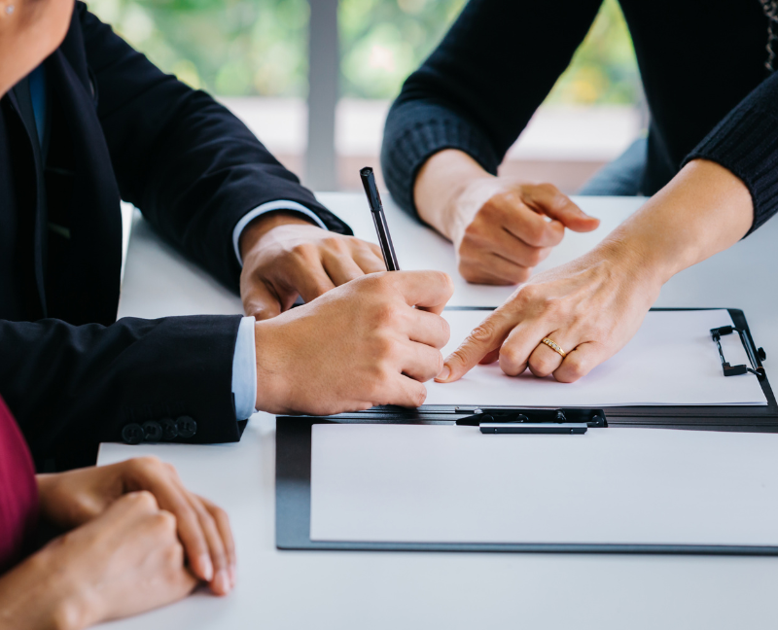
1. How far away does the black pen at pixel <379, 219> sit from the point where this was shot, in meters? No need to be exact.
~0.85m
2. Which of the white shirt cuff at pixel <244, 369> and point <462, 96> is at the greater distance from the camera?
point <462, 96>
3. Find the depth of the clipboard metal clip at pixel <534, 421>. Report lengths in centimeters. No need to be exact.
~81cm
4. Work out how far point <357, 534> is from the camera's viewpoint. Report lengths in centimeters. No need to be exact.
~71cm
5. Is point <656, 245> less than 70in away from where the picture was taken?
yes
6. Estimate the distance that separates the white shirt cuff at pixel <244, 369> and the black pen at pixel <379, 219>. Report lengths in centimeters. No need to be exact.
~15cm
